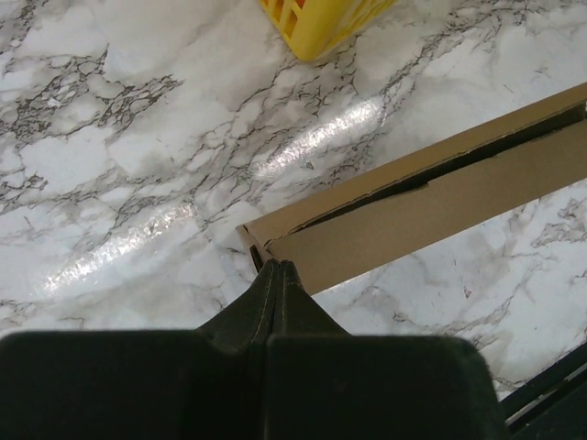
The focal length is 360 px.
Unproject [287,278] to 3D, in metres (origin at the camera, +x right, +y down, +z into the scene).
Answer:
(-0.003, 0.018, 0.121)

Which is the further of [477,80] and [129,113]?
[477,80]

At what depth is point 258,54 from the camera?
0.284 meters

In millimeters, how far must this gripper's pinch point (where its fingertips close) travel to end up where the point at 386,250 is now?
59

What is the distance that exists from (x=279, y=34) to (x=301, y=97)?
0.053 m

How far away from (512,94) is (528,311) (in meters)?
0.203

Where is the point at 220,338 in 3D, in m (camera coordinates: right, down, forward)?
(-0.015, 0.023, 0.072)

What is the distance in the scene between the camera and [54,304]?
26.0cm

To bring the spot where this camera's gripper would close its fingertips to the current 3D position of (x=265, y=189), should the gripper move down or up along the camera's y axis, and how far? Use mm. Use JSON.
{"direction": "up", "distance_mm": 47}

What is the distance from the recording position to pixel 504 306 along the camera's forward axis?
0.331 m

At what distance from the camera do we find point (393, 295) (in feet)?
1.017

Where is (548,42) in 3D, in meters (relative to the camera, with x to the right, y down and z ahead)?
(0.238, -0.171, 0.335)

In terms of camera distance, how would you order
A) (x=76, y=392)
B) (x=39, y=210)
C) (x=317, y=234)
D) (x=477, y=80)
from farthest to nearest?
(x=477, y=80)
(x=39, y=210)
(x=317, y=234)
(x=76, y=392)

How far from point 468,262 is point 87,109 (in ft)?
1.105

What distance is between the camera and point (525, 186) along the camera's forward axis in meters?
0.186

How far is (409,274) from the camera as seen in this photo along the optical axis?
12.30 inches

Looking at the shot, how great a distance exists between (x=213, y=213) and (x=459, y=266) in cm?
22.1

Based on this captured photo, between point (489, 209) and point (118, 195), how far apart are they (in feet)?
0.810

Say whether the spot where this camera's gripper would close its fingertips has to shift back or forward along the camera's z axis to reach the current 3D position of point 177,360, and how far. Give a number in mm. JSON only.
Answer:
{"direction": "back", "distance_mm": 116}

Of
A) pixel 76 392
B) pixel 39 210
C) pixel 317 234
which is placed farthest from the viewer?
pixel 39 210

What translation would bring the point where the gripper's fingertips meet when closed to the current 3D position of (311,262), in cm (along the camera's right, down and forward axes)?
(1.4, 0.0, 2.3)

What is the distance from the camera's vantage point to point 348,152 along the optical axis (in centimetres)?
30.0

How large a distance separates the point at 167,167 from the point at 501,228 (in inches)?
11.68

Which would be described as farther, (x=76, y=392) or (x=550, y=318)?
(x=550, y=318)

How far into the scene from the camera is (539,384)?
342 millimetres

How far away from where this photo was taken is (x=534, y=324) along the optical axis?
0.338 metres

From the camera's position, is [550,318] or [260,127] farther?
[550,318]
